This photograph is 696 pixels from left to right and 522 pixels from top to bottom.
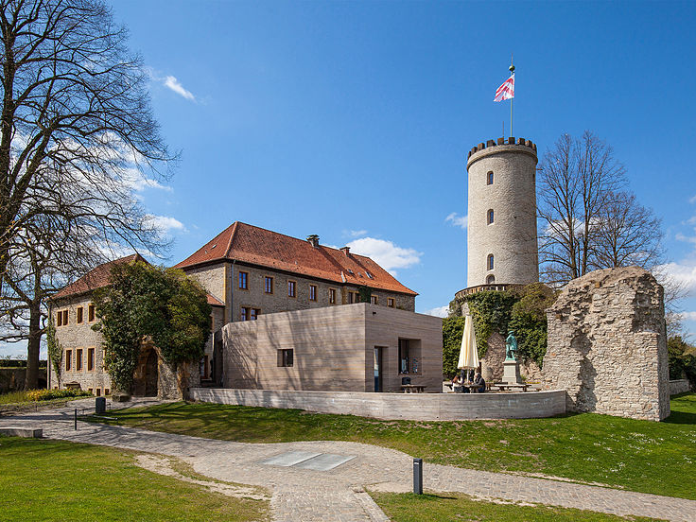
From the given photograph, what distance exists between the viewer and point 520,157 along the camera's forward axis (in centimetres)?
3752

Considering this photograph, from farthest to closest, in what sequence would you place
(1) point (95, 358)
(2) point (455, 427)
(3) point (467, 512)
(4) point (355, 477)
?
(1) point (95, 358)
(2) point (455, 427)
(4) point (355, 477)
(3) point (467, 512)

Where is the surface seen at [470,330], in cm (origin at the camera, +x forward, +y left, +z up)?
(2063, -521, -296)

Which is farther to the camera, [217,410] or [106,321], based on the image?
[106,321]

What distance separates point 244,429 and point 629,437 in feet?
41.5

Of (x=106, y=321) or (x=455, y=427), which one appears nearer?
(x=455, y=427)

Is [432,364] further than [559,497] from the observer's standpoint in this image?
Yes

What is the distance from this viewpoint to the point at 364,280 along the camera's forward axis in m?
39.0

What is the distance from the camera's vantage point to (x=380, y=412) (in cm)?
1675

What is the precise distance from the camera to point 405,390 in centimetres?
1999

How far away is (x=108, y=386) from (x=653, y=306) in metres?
28.0

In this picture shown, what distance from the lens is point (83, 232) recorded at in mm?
18697

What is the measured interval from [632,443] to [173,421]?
616 inches

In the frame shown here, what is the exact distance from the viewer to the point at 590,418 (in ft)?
58.1

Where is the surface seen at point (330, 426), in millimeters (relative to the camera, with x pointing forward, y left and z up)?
(16465, 585, -5573)

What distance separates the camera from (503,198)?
37231 millimetres

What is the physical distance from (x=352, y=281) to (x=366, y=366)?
18.4 meters

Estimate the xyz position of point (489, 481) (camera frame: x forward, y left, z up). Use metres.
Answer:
(11.02, -3.22, -5.02)

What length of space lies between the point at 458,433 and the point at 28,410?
19.1 metres

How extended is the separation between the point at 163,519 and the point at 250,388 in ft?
55.0

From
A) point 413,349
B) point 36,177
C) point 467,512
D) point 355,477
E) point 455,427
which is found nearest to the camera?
point 467,512

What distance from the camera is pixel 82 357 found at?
1221 inches

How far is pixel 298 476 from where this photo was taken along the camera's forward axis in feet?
36.1
